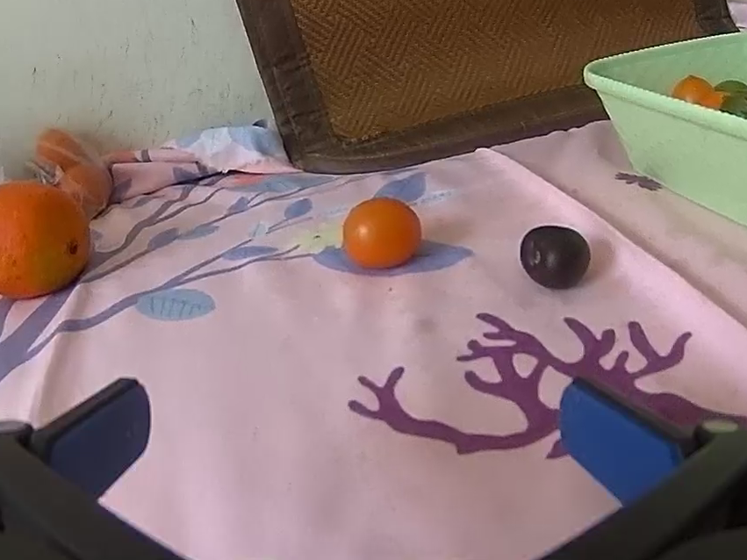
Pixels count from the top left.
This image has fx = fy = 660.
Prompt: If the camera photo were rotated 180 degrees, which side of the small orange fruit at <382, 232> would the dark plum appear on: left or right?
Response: left

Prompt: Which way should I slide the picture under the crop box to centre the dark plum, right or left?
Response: left

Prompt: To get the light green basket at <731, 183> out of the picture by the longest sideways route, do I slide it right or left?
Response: left

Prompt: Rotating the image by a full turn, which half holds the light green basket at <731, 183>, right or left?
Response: right

